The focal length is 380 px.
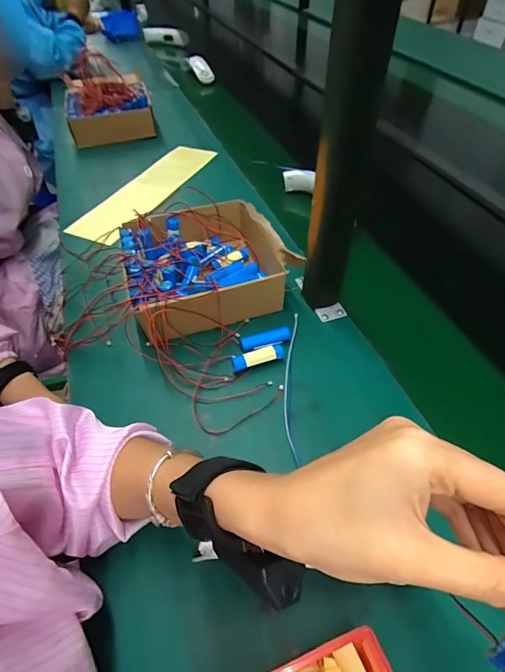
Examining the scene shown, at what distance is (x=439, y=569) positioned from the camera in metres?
0.152

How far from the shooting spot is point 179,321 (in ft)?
1.635

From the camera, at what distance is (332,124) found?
1.383 ft

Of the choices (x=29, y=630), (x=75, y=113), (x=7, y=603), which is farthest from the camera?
(x=75, y=113)

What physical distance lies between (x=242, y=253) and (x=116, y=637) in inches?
20.14

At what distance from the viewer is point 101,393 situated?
49.7 centimetres

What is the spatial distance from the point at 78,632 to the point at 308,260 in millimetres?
451

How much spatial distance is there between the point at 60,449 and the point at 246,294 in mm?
296

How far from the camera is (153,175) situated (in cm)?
84.1

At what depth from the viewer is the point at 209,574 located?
1.132 ft

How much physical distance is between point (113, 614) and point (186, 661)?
72 millimetres

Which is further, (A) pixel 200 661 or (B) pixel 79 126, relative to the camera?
(B) pixel 79 126

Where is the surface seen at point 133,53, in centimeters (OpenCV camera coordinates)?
(-46.4, -110.3, 153.1)

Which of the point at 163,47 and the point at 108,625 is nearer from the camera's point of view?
the point at 108,625

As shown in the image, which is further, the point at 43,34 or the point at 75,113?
the point at 43,34

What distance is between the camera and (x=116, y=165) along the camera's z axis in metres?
0.859

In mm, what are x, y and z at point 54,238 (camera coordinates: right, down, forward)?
(-409, -200, 798)

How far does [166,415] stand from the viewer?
1.539 feet

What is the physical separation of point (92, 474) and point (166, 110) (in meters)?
1.085

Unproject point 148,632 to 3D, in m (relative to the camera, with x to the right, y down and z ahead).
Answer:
(-0.088, 0.250, 0.315)

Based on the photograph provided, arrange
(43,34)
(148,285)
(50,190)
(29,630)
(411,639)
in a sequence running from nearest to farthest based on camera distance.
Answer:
(29,630)
(411,639)
(148,285)
(43,34)
(50,190)

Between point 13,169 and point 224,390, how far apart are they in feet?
1.780

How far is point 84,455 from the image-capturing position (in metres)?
0.296
